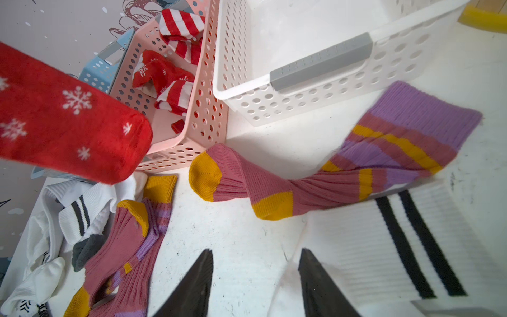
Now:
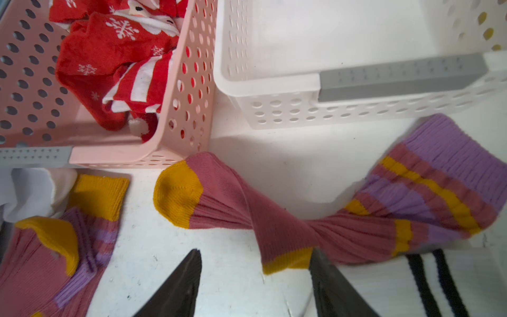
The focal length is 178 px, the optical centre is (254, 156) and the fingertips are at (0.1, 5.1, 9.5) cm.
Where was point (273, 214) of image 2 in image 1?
[261, 175]
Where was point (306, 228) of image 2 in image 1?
[286, 182]
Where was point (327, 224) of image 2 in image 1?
[304, 179]
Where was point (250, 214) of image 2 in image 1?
[244, 176]
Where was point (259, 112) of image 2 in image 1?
[250, 110]
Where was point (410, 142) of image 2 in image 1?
[374, 109]
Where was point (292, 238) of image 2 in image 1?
[273, 188]
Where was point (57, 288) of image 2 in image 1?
[137, 246]
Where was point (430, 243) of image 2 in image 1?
[392, 183]
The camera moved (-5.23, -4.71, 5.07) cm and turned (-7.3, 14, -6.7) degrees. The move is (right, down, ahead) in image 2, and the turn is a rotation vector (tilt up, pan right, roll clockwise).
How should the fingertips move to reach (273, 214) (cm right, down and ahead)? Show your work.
In image 1: (261, 175)
Lens distortion: small
With the camera's turn undone = (261, 175) rotated by (7.3, -14, 6.7) degrees = (216, 150)
Disparity in y = 150 - 214 = -64 px
Pixels from centre = 150 - 156 = -6 px
Depth = (focal length · move down - pixels from centre · move ahead) / disparity = (178 · (-4.71) - (-6) · 5.07) / (-64) = (-838.38 - (-30.42)) / (-64) = -807.96 / (-64) = 12.6 cm
Right of the camera ≈ 1.4 cm
Down from the camera ≈ 3.8 cm
Offset = (right, down, depth) - fingertips = (1.4, 3.8, 12.6) - (0.1, 5.1, 9.5) = (1.3, -1.3, 3.1) cm
Between the fingers? no
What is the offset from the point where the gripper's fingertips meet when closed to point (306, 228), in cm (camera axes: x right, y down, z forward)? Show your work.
In image 1: (286, 182)
Lens distortion: small
With the camera's turn undone = (286, 182) rotated by (7.3, -14, 6.7) degrees = (240, 160)
Disparity in y = 160 - 228 = -68 px
Pixels from centre = 160 - 156 = 4 px
Depth = (focal length · move down - pixels from centre · move ahead) / disparity = (178 · (-4.71) - 4 · 5.07) / (-68) = (-838.38 - 20.28) / (-68) = -858.66 / (-68) = 12.6 cm
Right of the camera ≈ 3.7 cm
Down from the camera ≈ 4.7 cm
Offset = (right, down, depth) - fingertips = (3.7, 4.7, 12.6) - (0.1, 5.1, 9.5) = (3.6, -0.4, 3.1) cm
Between the fingers? no
